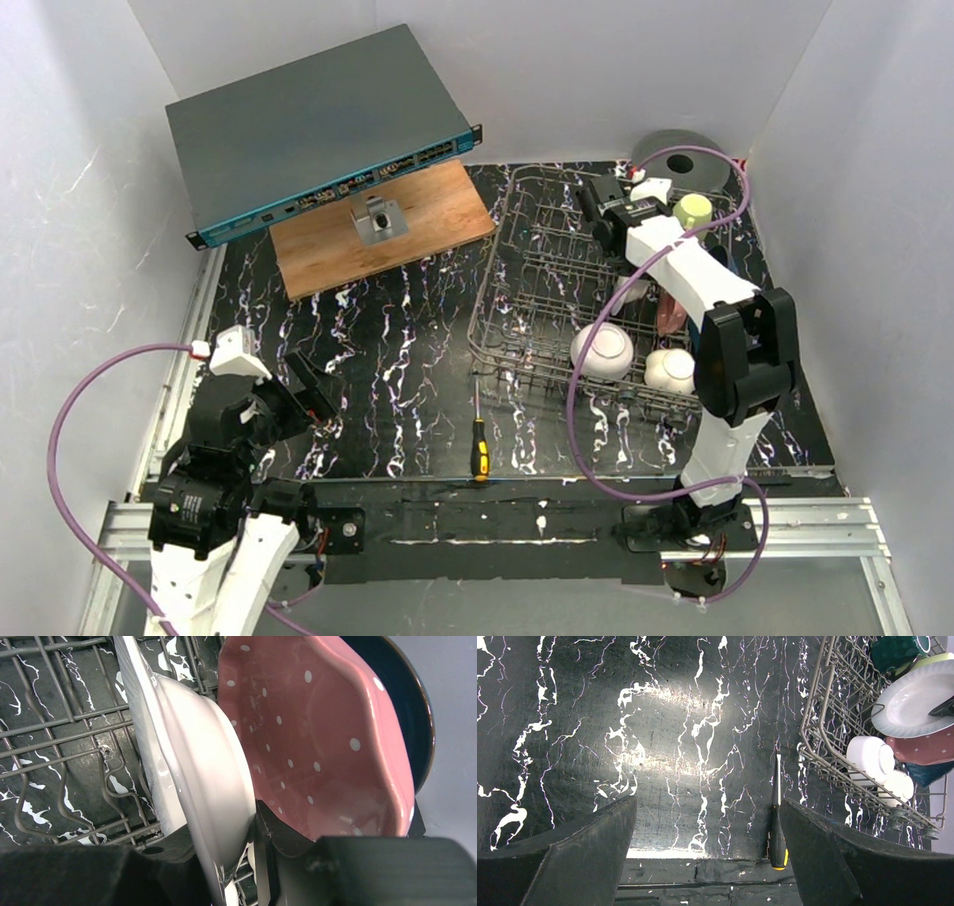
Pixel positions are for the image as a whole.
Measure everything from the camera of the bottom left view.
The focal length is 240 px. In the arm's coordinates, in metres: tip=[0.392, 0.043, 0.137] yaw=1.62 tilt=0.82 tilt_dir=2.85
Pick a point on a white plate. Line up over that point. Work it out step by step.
White plate: at (197, 765)
Going straight down, the gripper lands at: (199, 780)
Error right in the image ≈ -0.032 m
Error up in the image ≈ 0.029 m
Image right, in the arm's axes = (cos(yaw), sin(yaw)) = (cos(1.62), sin(1.62)) = (-0.049, 0.999)
Image up, in the arm's axes = (-sin(yaw), cos(yaw)) = (-0.999, -0.049)
Move = error right × image right + error up × image up = -0.032 × (-0.049, 0.999) + 0.029 × (-0.999, -0.049) = (-0.027, -0.033) m
New position = tip + move = (0.392, 0.043) + (-0.027, -0.033) = (0.365, 0.010) m
Length of the move = √((-0.027)² + (-0.033)²) = 0.043 m
Lined up to begin with (within 0.02 m)? 0.043 ≥ 0.02, so no
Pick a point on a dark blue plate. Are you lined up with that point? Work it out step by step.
Dark blue plate: at (411, 697)
Going straight down, the gripper lands at: (199, 780)
Error right in the image ≈ 0.097 m
Error up in the image ≈ 0.063 m
Image right, in the arm's axes = (cos(yaw), sin(yaw)) = (cos(1.62), sin(1.62)) = (-0.049, 0.999)
Image up, in the arm's axes = (-sin(yaw), cos(yaw)) = (-0.999, -0.049)
Move = error right × image right + error up × image up = 0.097 × (-0.049, 0.999) + 0.063 × (-0.999, -0.049) = (-0.068, 0.094) m
New position = tip + move = (0.392, 0.043) + (-0.068, 0.094) = (0.324, 0.137) m
Length of the move = √((-0.068)² + 0.094²) = 0.116 m
Lined up (within 0.02 m)? 0.116 ≥ 0.02, so no
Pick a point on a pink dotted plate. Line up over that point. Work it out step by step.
Pink dotted plate: at (315, 743)
Going straight down, the gripper lands at: (199, 780)
Error right in the image ≈ 0.038 m
Error up in the image ≈ 0.037 m
Image right, in the arm's axes = (cos(yaw), sin(yaw)) = (cos(1.62), sin(1.62)) = (-0.049, 0.999)
Image up, in the arm's axes = (-sin(yaw), cos(yaw)) = (-0.999, -0.049)
Move = error right × image right + error up × image up = 0.038 × (-0.049, 0.999) + 0.037 × (-0.999, -0.049) = (-0.039, 0.036) m
New position = tip + move = (0.392, 0.043) + (-0.039, 0.036) = (0.353, 0.079) m
Length of the move = √((-0.039)² + 0.036²) = 0.053 m
Lined up to begin with (within 0.02 m)? 0.053 ≥ 0.02, so no
